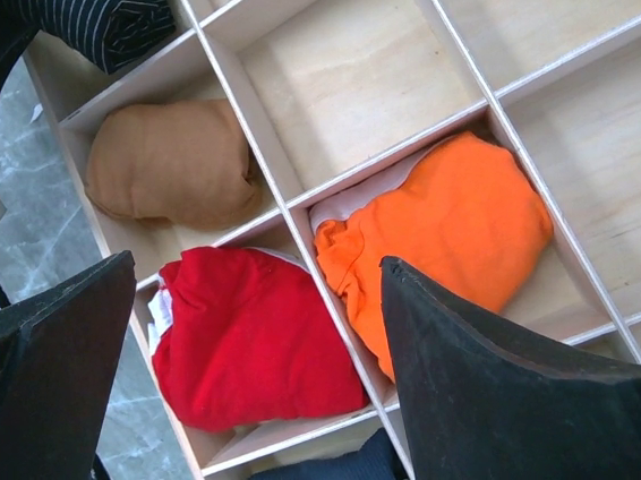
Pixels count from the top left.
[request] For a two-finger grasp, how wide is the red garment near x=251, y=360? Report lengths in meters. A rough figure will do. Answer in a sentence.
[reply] From the image, the width of the red garment near x=251, y=360 is estimated at 0.09 m.
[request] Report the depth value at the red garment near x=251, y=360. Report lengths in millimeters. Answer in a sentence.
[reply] Relative to the camera, the red garment near x=251, y=360 sits at a depth of 247 mm.
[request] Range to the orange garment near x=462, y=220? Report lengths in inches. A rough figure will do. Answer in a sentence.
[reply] The orange garment near x=462, y=220 appears at a camera distance of 9 in.
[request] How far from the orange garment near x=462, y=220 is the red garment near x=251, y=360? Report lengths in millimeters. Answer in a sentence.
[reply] The 3D distance between the red garment near x=251, y=360 and the orange garment near x=462, y=220 comes to 123 mm.
